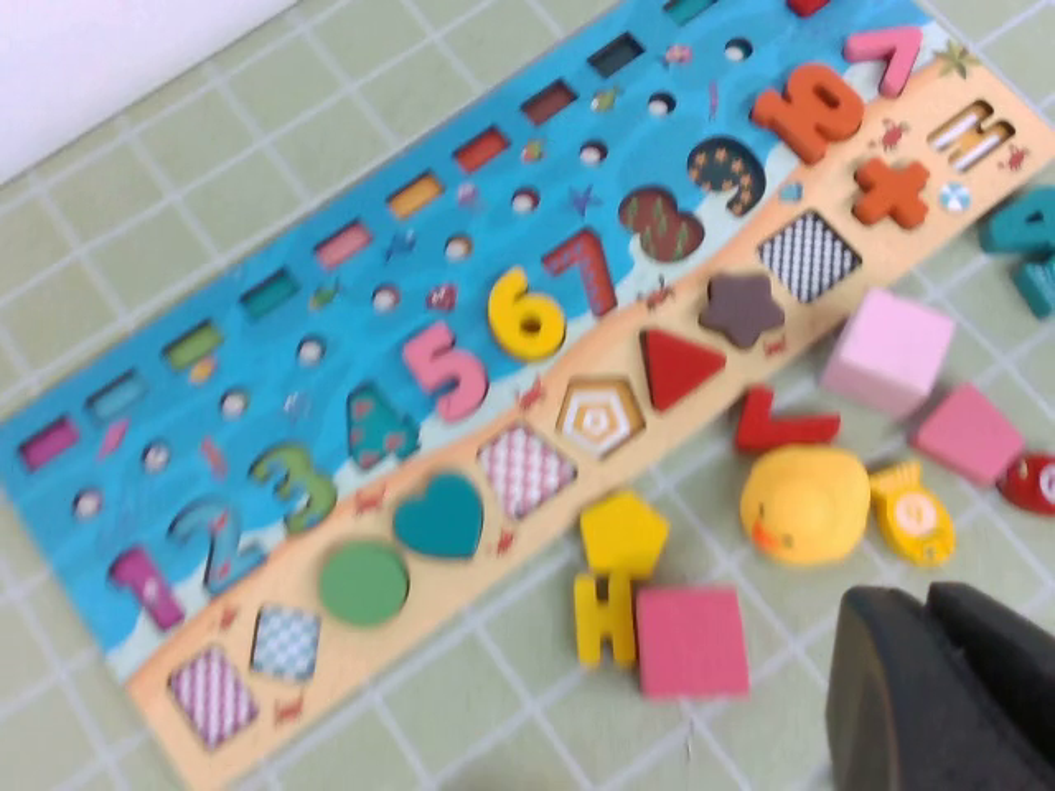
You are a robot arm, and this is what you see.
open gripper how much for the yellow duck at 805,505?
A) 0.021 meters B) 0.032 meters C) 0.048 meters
C)
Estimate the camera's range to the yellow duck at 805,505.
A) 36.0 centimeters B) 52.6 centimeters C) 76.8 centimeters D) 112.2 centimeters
A)
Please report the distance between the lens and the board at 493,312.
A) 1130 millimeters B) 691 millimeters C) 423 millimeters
C)
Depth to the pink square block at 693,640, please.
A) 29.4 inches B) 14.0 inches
B)
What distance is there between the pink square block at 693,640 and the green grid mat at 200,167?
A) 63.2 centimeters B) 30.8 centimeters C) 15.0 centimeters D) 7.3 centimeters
B)
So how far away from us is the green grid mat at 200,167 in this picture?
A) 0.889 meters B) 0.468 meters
B)
